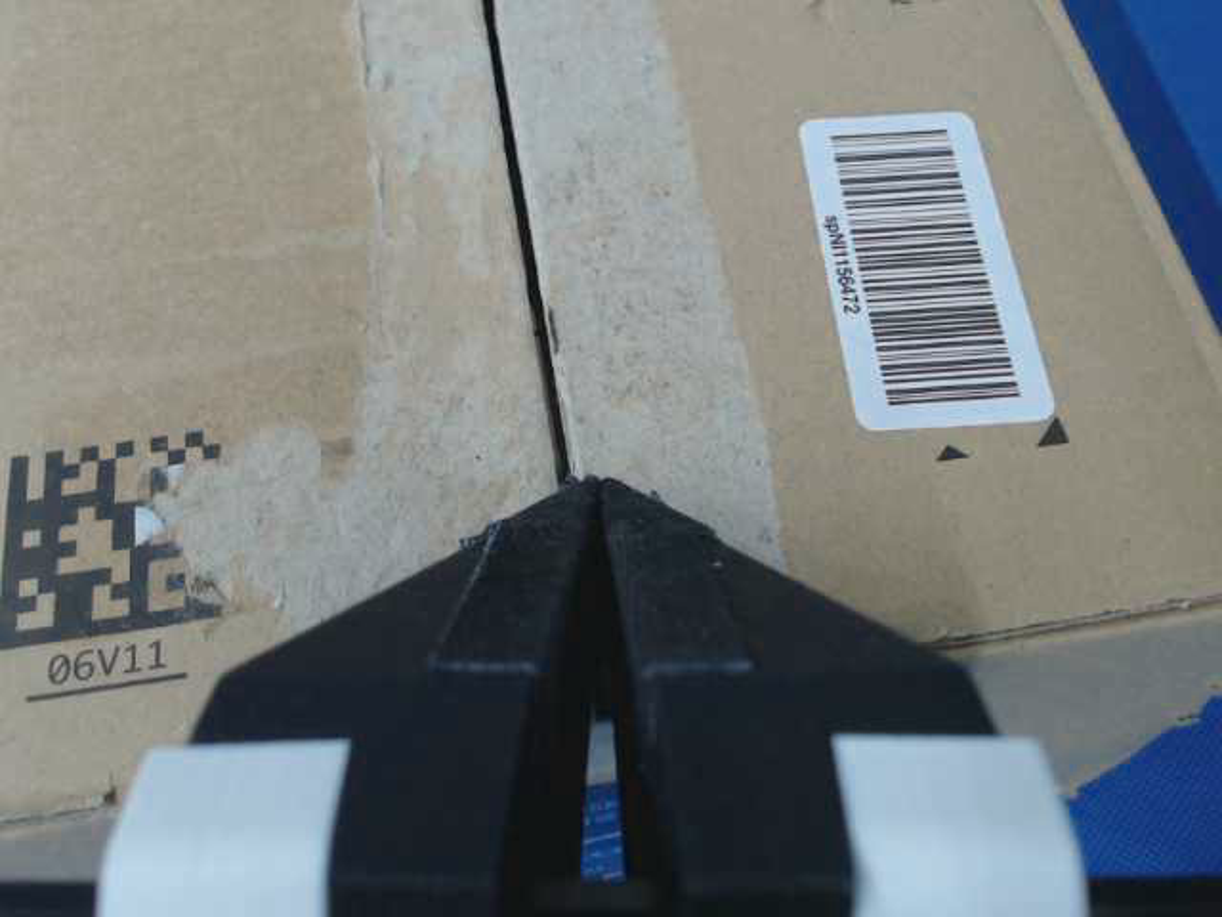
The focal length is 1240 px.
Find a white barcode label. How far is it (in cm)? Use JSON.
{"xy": [940, 344], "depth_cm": 17.8}
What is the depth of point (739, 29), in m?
0.206
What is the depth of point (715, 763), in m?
0.085
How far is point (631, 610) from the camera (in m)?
0.112
